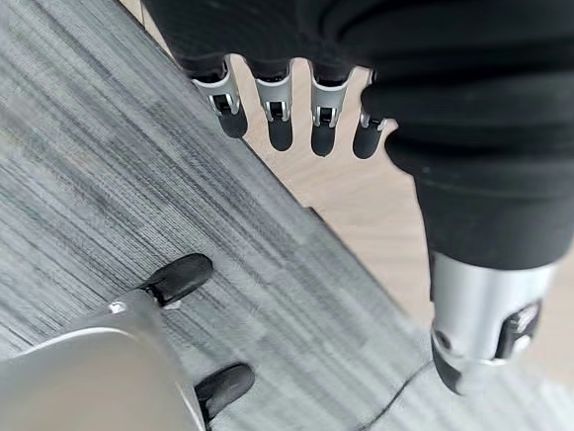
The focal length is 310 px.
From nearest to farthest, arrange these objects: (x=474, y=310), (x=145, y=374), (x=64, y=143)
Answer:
(x=474, y=310) → (x=145, y=374) → (x=64, y=143)

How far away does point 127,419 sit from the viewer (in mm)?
186

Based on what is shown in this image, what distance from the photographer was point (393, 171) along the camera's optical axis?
14.12 inches

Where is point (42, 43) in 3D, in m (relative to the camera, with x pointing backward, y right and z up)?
(-0.500, -0.376, 0.265)

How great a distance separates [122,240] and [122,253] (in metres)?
0.021

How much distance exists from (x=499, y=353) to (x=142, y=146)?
0.569m

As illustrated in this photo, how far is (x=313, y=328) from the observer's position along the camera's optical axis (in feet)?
2.056

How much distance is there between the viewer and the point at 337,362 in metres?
0.642

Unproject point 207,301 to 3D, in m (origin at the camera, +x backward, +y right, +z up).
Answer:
(-0.564, -0.143, -0.157)

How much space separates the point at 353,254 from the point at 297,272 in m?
0.132

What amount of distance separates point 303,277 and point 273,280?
0.064 meters

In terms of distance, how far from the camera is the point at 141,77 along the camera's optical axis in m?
0.537

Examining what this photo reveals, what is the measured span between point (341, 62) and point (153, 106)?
0.545 meters

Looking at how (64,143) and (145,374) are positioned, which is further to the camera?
(64,143)

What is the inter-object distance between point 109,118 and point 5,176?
0.170m

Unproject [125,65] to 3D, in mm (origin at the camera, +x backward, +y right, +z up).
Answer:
(-532, -265, 247)

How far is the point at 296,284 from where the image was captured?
61.8 centimetres

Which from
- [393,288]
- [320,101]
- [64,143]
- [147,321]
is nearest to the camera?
[320,101]

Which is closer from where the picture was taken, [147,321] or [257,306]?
[147,321]

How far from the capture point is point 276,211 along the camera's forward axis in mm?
605

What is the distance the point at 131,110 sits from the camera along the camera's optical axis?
0.531 metres

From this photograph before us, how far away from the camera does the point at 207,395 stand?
535 mm

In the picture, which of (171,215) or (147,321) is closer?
(147,321)
